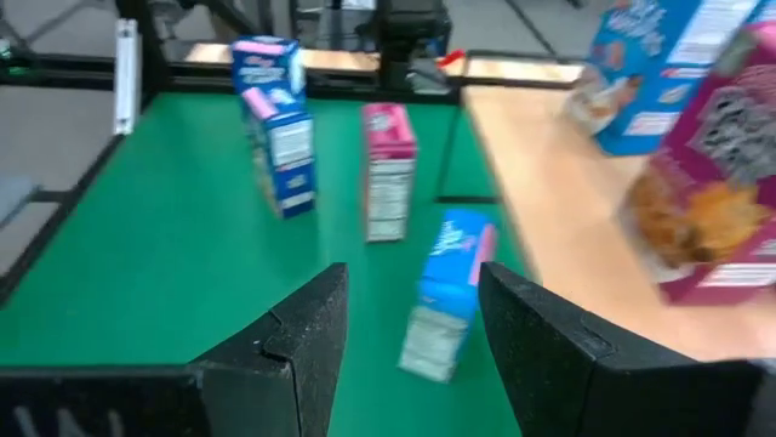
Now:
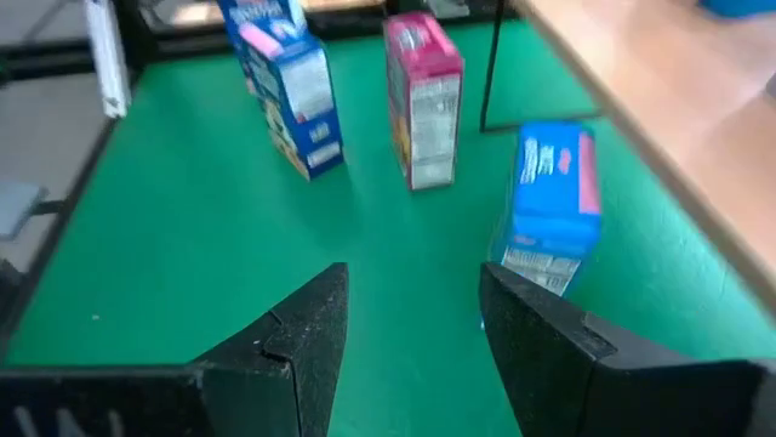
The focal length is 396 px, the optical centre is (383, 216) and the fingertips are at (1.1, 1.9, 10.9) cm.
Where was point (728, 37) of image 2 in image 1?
[603, 164]
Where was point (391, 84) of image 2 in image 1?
[362, 151]
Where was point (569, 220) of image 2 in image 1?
[461, 288]
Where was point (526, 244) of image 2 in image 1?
[428, 303]
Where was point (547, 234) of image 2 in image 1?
[444, 297]
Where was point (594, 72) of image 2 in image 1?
[504, 182]
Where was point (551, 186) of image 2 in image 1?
[453, 260]
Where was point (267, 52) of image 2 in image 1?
[263, 115]
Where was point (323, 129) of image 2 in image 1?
[299, 179]
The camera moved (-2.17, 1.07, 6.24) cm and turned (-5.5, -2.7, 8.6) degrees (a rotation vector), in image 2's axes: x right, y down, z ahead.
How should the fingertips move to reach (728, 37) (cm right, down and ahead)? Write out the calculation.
Same point in image 1: (603, 164)
Lens distortion: small
With the camera's turn undone = (603, 164) rotated by (5.5, 2.7, -8.6) degrees = (619, 87)
Parallax in x = 619 - 728 = -109 px
Pixels from centre = 619 - 383 = 236 px
Depth = (focal length * move right - pixels from centre * move ahead) / parallax = (396 * (-2.17) - 236 * 6.24) / (-109) = (-859.32 - 1472.64) / (-109) = -2331.96 / (-109) = 21.4 cm
Right of the camera: about 18.8 cm
Down from the camera: about -9.8 cm
Offset = (right, down, depth) - fingertips = (18.8, -9.8, 21.4) - (1.1, 1.9, 10.9) = (17.7, -11.7, 10.5) cm
Between the fingers? no
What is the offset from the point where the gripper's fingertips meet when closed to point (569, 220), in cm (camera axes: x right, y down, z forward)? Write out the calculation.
Same point in image 1: (461, 288)
Lens distortion: small
With the camera's turn undone = (461, 288) rotated by (5.5, 2.7, -8.6) degrees = (487, 236)
Parallax in x = 487 - 569 = -82 px
Pixels from centre = 487 - 383 = 104 px
Depth = (focal length * move right - pixels from centre * move ahead) / parallax = (396 * (-2.17) - 104 * 6.24) / (-82) = (-859.32 - 648.96) / (-82) = -1508.28 / (-82) = 18.4 cm
Right of the camera = (x - centre x) * depth / focal length = (569 - 383) * 18.4 / 396 = 8.6 cm
Down from the camera = (y - centre y) * depth / focal length = (220 - 216) * 18.4 / 396 = 0.2 cm
Offset = (right, down, depth) - fingertips = (8.6, 0.2, 18.4) - (1.1, 1.9, 10.9) = (7.5, -1.7, 7.5) cm
Between the fingers? no
